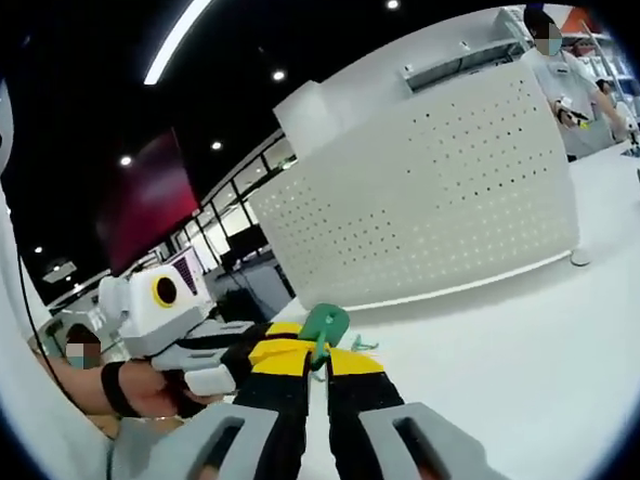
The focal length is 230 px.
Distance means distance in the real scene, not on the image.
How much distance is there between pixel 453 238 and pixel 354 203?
0.21 metres

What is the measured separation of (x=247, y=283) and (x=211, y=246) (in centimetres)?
346.8

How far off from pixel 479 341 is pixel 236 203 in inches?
201.27

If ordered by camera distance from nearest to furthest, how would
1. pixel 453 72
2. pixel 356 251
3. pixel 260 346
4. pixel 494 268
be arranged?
pixel 260 346 → pixel 494 268 → pixel 356 251 → pixel 453 72

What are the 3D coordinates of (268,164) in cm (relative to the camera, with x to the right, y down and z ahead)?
(-97.6, -143.1, 407.5)

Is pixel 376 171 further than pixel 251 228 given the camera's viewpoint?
No

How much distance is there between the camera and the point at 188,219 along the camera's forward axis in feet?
2.16

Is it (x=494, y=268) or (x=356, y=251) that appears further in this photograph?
(x=356, y=251)

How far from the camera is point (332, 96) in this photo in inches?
102.25

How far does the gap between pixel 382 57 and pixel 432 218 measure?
2868 millimetres

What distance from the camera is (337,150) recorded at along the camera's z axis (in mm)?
423

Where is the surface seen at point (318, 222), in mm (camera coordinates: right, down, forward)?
(-2, -38, 507)

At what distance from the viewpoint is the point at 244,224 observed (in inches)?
194.10

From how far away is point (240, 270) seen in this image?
8.465 ft

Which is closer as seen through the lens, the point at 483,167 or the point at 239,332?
the point at 239,332

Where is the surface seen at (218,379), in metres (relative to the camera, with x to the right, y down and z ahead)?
(-0.061, 0.084, 0.110)

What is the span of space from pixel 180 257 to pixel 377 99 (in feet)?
8.85

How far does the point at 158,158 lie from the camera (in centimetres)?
61.4

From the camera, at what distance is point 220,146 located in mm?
3216

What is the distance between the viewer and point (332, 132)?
2609mm

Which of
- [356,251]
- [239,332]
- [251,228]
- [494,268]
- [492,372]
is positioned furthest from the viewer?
[251,228]

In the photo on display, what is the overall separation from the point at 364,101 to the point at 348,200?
2.63 meters

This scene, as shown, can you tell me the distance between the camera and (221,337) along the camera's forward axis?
0.16m
